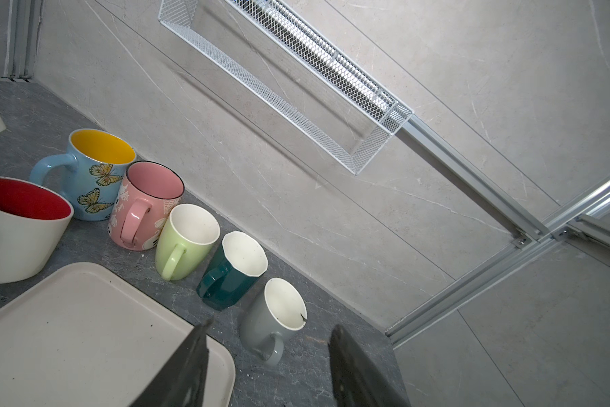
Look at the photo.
side offset the grey mug - 0.1 centimetres to the left.
depth to the grey mug - 32.4 centimetres.
